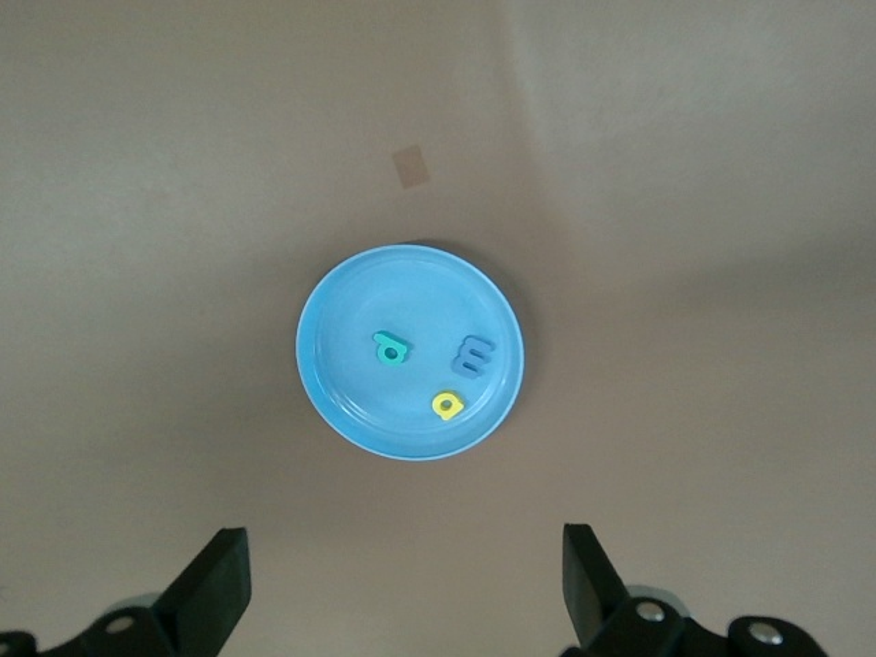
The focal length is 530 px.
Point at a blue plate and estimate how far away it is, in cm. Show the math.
Position in the image: (408, 348)
Edge pixels: (297, 352), (523, 352)
Size in pixels = 523 − 297 = 226 px
True size ≈ 19.5 cm
Distance from the camera = focal length × true size ÷ size in pixels = 530 × 19.5 ÷ 226 = 45.7 cm
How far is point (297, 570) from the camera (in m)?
0.57
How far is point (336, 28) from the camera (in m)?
0.40
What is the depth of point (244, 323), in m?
0.49
